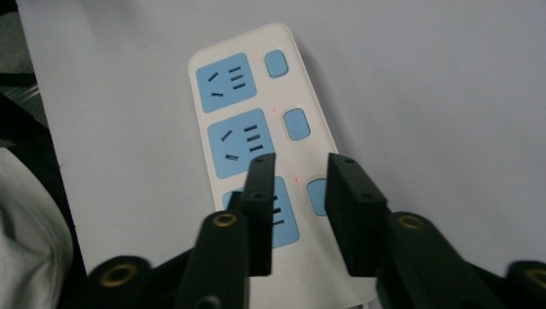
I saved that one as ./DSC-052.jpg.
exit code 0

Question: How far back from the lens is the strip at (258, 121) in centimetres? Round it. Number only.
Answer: 16

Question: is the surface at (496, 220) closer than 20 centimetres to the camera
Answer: yep

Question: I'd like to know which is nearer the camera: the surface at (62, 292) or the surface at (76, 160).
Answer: surface at (76, 160)

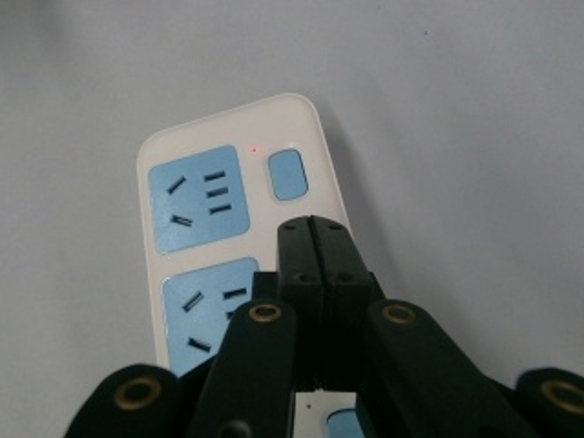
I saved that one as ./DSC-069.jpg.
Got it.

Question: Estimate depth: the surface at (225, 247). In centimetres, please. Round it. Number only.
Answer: 13

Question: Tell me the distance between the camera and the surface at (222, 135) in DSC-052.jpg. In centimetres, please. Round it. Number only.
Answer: 16

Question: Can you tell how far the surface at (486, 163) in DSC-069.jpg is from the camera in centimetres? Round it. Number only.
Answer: 16

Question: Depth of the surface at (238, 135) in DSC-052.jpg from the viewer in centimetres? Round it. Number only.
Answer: 16

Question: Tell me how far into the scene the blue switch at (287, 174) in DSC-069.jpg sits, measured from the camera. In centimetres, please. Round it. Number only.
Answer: 14

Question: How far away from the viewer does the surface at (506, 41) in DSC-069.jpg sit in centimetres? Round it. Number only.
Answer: 17

